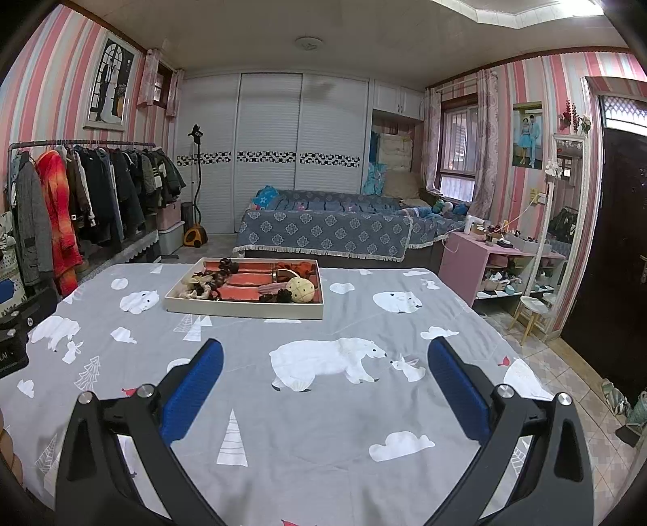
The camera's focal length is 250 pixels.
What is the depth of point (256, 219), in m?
1.673
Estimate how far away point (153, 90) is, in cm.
185.4
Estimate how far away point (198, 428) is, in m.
0.221
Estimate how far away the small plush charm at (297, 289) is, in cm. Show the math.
True size ≈ 5.7 cm
Opposite edges: (287, 288), (314, 292)
Size in pixels = √((314 - 287)² + (292 - 288)²) = 27 px
Distance from the camera = focal length · true size / size in pixels = 250 · 5.7 / 27 = 52.8 cm
